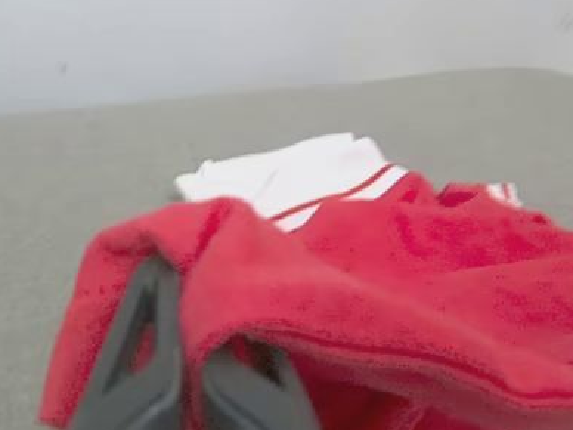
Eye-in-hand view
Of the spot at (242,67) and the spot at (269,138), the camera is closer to the spot at (269,138).
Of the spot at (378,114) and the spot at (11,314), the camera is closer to the spot at (11,314).
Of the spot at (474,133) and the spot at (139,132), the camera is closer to the spot at (139,132).
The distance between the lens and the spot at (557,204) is 0.45 metres.
